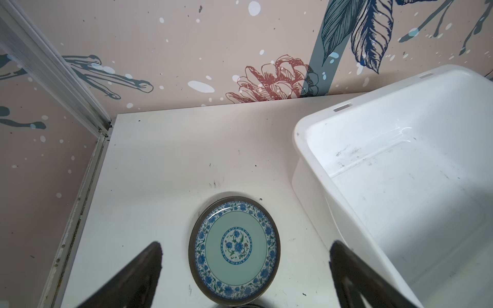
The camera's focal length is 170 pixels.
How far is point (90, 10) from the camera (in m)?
0.29
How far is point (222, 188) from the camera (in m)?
0.35
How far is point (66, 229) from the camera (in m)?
0.35
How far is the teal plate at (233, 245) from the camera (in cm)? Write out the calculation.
Real size ~ 15.1 cm
Edges: (188, 251), (280, 251)
Size in pixels = 280 - 188 = 92 px
Depth = focal length * real size / size in pixels = 170 * 15.1 / 92 = 27.9 cm
